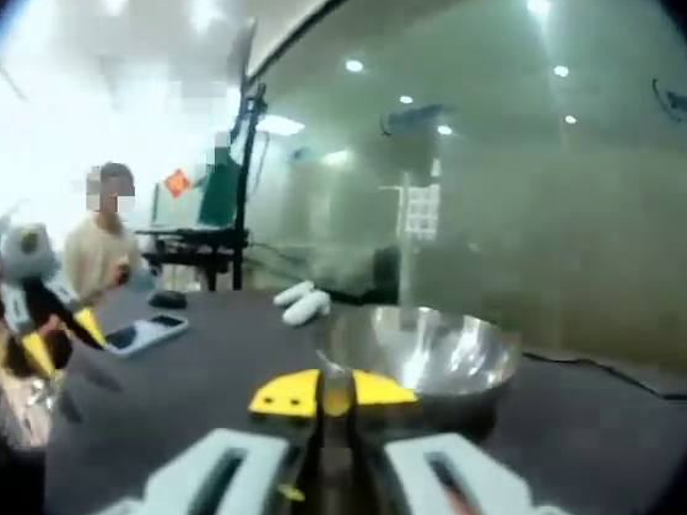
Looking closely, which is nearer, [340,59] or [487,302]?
[487,302]

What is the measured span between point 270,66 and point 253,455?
2.132 metres

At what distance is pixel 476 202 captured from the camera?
50.3 centimetres

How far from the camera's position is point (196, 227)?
2.200ft

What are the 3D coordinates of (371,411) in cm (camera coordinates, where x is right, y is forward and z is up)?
(0.9, 7.3, -5.0)

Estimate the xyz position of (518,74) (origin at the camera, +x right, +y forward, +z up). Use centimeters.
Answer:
(39.6, 36.3, 40.7)

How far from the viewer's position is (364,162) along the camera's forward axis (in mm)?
774

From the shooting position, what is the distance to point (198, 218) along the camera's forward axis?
0.669 meters

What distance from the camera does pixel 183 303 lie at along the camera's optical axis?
19.10 inches

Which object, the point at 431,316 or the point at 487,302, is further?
the point at 487,302

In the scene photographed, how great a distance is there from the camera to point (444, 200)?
56.9 centimetres

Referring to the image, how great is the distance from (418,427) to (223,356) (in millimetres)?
330

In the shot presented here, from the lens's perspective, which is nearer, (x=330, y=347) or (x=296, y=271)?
(x=330, y=347)

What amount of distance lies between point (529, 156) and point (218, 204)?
33.92 inches

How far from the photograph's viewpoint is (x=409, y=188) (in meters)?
0.649

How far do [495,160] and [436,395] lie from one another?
20.17 inches

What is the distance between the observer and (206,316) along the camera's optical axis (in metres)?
0.454
